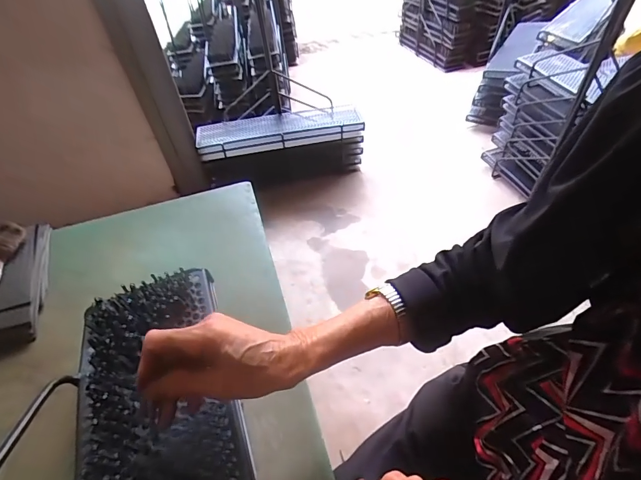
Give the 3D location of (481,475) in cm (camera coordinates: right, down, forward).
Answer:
(15.4, 22.6, 36.7)

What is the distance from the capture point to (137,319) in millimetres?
412

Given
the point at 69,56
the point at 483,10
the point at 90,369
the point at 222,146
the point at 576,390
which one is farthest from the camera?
the point at 483,10

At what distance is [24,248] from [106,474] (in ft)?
1.30

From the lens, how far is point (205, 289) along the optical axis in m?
0.47

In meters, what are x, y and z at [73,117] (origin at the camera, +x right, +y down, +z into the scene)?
(-0.811, -0.403, 1.253)

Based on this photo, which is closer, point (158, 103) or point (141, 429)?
point (141, 429)

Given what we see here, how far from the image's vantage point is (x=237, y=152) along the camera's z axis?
140.8 centimetres

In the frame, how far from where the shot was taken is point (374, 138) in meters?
1.51

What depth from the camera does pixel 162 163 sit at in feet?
4.71

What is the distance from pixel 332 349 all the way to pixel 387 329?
0.06 meters

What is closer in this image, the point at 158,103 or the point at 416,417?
the point at 416,417

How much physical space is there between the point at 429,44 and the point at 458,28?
0.28 meters

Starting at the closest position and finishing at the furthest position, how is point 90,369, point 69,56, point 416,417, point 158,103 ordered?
point 90,369 < point 416,417 < point 69,56 < point 158,103

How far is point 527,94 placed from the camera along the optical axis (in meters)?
1.24

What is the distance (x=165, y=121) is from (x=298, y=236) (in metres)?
0.61

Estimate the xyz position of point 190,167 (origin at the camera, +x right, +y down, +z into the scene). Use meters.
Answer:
(-0.496, -0.279, 1.462)

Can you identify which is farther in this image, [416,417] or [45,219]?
[45,219]

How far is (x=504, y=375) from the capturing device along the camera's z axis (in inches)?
15.57

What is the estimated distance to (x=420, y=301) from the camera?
375 mm

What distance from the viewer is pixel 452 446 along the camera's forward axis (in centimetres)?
38.6

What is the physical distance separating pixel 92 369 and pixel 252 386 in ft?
0.63

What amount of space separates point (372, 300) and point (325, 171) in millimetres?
1249
